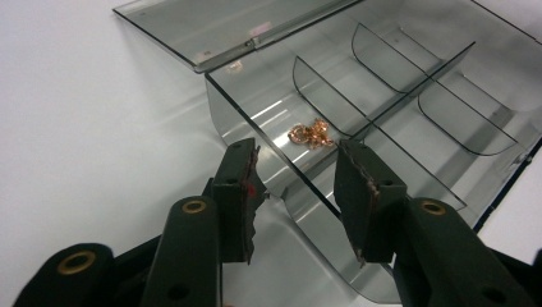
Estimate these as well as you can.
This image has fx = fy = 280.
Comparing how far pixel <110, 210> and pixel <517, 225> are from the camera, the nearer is pixel <110, 210>.
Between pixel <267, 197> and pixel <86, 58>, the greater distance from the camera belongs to pixel <86, 58>.
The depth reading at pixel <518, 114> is twenty centimetres.
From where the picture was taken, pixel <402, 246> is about seven centimetres away.
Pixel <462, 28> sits nineteen centimetres from the camera.
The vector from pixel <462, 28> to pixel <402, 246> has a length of twenty centimetres.
